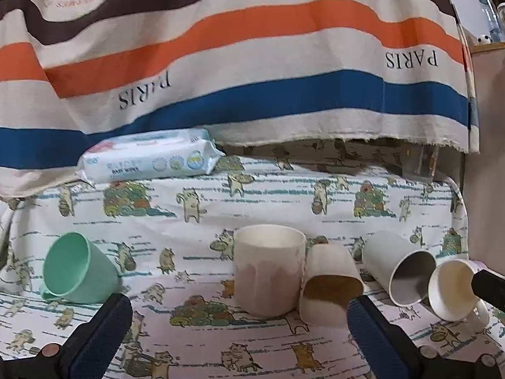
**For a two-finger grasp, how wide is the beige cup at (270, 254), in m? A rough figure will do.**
0.07 m

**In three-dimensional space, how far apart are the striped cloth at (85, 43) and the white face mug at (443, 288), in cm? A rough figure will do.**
63 cm

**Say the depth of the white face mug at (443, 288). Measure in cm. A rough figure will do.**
24 cm

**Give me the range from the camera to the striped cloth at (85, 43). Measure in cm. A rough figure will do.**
28 cm

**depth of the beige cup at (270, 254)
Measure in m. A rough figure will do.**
0.26 m

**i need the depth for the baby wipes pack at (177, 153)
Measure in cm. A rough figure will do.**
33 cm

